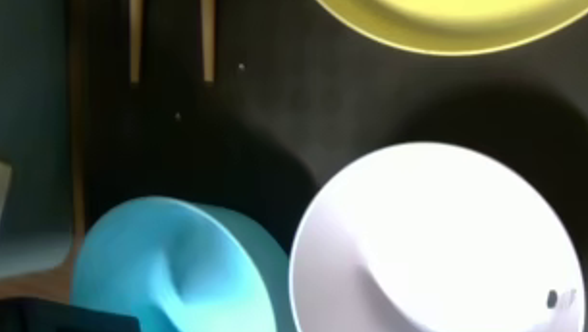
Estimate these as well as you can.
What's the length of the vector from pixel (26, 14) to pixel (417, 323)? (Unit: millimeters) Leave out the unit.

260

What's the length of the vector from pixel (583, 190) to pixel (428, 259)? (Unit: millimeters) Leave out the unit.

75

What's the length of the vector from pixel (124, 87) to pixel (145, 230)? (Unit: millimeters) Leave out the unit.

81

